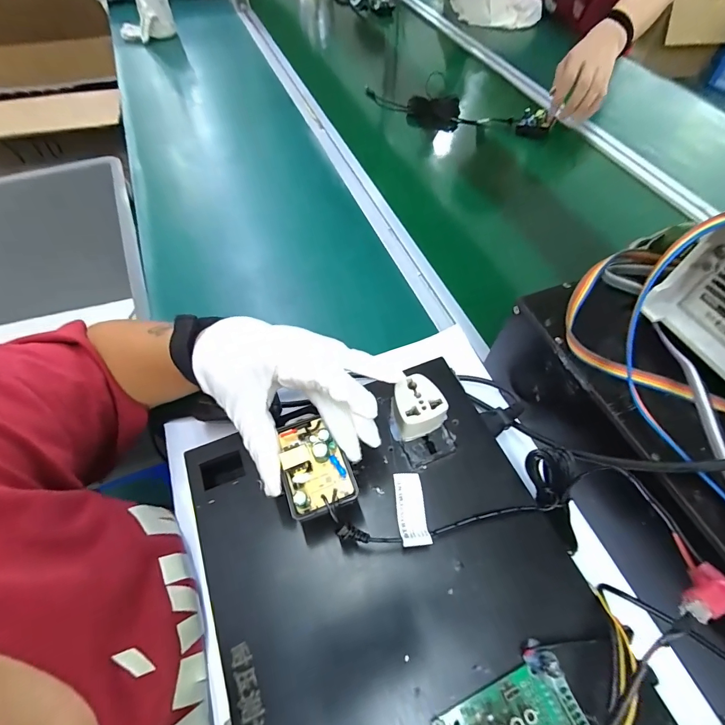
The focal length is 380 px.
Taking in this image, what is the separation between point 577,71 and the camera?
1.910 ft

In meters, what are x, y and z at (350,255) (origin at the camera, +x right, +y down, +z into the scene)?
(-0.016, -0.147, 0.530)

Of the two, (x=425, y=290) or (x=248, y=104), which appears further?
(x=248, y=104)

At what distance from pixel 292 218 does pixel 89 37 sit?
1.20 m

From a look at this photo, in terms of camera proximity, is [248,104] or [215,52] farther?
[215,52]

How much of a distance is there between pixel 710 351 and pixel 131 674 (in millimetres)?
410

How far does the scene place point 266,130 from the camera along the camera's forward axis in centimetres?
66.7

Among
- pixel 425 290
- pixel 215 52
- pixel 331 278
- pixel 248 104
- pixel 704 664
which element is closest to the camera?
pixel 704 664

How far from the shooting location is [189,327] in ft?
0.91

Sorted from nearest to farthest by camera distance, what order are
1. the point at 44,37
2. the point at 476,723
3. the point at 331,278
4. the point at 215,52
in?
the point at 476,723, the point at 331,278, the point at 215,52, the point at 44,37

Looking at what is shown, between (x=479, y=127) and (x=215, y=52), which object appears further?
(x=215, y=52)

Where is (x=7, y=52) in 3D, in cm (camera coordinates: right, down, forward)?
(-107.0, -93.6, 118.4)

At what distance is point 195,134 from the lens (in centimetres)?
69.1

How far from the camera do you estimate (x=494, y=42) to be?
949 millimetres

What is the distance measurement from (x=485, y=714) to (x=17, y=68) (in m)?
1.90

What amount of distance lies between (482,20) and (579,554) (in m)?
1.19

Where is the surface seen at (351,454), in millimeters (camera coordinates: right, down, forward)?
(-7, 58, 239)

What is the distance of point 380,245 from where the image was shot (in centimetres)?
52.4

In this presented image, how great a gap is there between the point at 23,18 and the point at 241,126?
100.9cm

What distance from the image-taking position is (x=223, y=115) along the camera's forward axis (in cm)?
70.1

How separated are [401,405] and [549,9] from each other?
48.60 inches

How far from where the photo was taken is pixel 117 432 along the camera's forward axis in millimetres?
330

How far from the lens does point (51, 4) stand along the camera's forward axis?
1.07 m
